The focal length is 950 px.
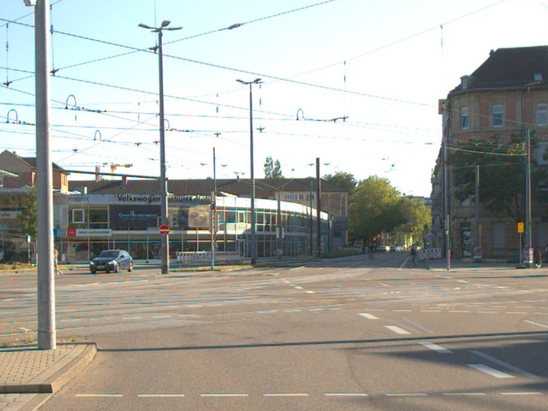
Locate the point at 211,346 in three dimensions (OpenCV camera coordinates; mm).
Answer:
(-1015, 2194, 15319)

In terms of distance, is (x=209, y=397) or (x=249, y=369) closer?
(x=209, y=397)

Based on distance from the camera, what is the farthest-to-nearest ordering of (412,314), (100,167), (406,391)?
(100,167) > (412,314) > (406,391)

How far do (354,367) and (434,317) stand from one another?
8.67 m

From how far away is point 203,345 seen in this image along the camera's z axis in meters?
15.5

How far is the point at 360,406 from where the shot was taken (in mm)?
9733

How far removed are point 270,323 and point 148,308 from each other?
6.06 metres

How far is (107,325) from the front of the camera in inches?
744

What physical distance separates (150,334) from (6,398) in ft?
24.8

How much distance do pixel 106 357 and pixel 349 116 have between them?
63.8ft

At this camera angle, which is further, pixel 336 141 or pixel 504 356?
pixel 336 141

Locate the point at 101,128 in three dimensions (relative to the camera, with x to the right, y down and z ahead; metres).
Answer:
(-5.62, -2.40, 30.73)

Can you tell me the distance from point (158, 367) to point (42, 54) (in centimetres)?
458

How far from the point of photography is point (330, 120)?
31758 millimetres

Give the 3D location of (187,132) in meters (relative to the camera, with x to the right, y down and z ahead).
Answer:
(-2.97, -2.40, 32.53)

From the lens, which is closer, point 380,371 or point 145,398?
point 145,398

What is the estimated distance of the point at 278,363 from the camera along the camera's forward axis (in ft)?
43.5

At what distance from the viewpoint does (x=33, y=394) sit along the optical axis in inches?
385

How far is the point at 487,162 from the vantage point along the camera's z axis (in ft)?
266

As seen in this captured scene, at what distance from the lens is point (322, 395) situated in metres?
10.3

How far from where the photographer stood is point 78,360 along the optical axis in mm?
12006

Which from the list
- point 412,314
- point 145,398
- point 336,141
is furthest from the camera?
point 336,141

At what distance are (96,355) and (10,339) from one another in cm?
312
